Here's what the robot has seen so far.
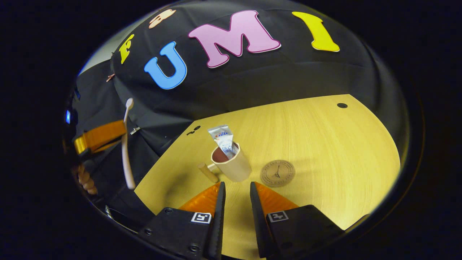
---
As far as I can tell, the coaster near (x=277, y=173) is 26.5 centimetres from the camera.
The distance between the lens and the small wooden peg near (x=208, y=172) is 26.6 centimetres.
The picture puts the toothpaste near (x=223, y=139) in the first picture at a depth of 26.0 centimetres.
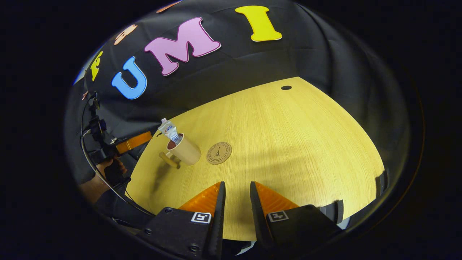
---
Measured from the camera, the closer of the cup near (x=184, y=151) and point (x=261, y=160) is point (x=261, y=160).
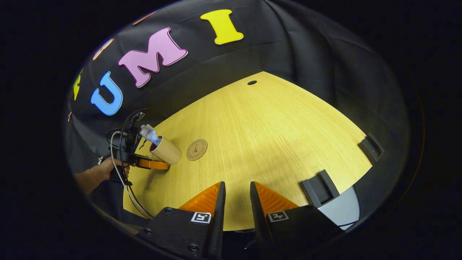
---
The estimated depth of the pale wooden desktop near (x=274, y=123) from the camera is 31.7 centimetres.
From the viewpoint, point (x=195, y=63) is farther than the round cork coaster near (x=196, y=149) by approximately 12.2 centimetres.
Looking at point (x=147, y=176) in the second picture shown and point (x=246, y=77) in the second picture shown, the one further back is point (x=246, y=77) in the second picture shown.
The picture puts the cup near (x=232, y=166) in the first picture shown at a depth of 25.4 centimetres.
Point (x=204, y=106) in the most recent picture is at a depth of 60.0 centimetres.
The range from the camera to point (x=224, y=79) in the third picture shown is 63.1 centimetres.
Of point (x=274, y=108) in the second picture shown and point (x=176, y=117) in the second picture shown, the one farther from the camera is point (x=176, y=117) in the second picture shown.
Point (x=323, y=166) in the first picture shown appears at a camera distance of 21.0 centimetres.
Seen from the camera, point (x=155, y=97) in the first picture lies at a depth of 68.4 centimetres.
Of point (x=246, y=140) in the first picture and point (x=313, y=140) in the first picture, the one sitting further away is point (x=246, y=140) in the first picture.
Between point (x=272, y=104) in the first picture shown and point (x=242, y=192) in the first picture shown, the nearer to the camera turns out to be point (x=242, y=192) in the first picture shown.
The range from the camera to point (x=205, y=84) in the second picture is 60.7 centimetres.
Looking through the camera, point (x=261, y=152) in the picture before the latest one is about 30.0 centimetres away.
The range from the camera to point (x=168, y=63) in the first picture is 47.4 centimetres.
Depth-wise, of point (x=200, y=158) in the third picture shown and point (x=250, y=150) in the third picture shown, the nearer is point (x=250, y=150) in the third picture shown.
